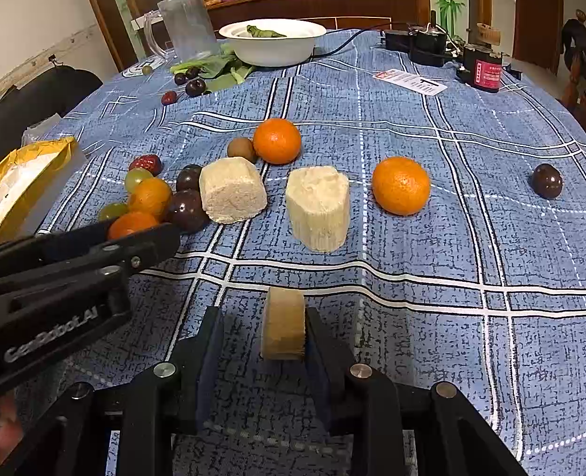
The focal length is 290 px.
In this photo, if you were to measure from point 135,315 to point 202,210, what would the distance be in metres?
0.07

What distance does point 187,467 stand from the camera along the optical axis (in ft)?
0.28

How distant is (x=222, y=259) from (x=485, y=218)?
0.546 feet

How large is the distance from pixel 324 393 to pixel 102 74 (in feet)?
6.21

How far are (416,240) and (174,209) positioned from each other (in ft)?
0.47

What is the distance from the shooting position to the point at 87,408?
50 millimetres

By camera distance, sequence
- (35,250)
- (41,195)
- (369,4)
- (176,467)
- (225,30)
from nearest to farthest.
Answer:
(176,467), (35,250), (41,195), (225,30), (369,4)

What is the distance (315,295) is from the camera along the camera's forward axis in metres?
0.14

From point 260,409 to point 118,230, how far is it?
0.12 metres

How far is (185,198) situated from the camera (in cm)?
16.4

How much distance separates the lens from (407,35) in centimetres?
34.5

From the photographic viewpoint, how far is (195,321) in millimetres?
135

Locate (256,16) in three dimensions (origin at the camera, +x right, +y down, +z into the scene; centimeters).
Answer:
(-10.9, -84.0, 85.5)

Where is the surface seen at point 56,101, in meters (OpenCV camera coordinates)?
(-1.021, -0.621, 0.853)

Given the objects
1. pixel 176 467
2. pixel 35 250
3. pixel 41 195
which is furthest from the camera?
pixel 41 195

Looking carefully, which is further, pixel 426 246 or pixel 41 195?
pixel 41 195

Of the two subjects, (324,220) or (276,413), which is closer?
(276,413)

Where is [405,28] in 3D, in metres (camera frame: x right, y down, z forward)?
(0.435, -0.754, 0.791)

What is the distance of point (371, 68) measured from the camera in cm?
32.8

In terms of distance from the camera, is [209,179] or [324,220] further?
[209,179]

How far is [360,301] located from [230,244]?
80mm

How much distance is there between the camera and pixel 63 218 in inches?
7.31

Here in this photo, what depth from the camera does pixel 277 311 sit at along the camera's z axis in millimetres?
110
